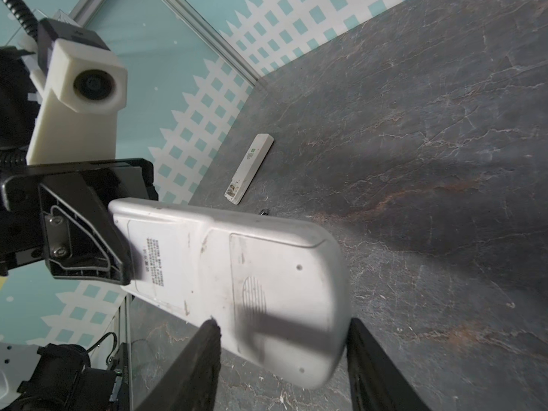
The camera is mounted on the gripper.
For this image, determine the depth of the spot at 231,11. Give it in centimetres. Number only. 63.4
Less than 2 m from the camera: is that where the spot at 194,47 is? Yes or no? yes
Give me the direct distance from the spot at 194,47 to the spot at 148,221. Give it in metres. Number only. 0.776
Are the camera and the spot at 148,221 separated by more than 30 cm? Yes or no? no
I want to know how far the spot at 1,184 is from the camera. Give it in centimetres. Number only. 15.0
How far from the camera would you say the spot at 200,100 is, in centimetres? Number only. 77.3
